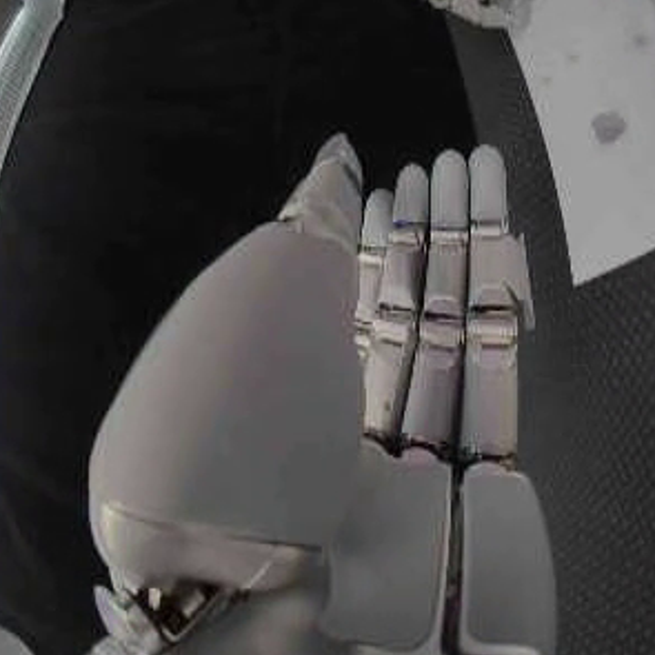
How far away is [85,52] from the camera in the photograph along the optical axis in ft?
2.744

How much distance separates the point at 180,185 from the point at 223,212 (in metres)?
0.158

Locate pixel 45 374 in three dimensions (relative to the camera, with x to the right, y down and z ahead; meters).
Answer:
(-0.838, 0.159, 0.669)

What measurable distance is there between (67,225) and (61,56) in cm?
92.1

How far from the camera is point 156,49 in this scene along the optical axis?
2.658 feet

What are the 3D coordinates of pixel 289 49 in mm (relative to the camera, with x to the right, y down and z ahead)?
(-106, -694, 777)

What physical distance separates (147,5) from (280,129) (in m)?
0.962

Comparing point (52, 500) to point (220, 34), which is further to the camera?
point (220, 34)

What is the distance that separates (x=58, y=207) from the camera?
2.417 ft

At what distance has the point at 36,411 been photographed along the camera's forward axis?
65.5cm

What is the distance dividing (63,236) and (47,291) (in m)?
0.157

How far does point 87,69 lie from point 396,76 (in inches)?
50.07

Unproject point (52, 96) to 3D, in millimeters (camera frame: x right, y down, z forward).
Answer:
(-1230, -774, 809)

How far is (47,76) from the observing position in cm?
83.0

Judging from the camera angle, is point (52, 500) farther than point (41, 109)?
No

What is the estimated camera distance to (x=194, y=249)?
0.713 metres

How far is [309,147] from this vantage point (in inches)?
28.83

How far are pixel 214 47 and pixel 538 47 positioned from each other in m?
1.015

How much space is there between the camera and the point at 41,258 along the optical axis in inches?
28.11

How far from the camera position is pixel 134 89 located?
0.790 m
